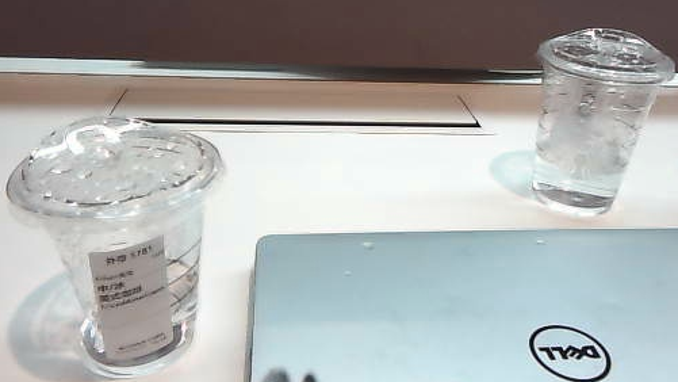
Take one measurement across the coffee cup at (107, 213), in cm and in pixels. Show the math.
Real span ≈ 12.0 cm
Edges: (84, 349), (124, 119)
Span in pixels = √((124 - 84)² + (349 - 119)²) = 233 px
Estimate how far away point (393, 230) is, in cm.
45.6
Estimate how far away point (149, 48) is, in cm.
71.2
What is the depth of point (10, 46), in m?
0.696
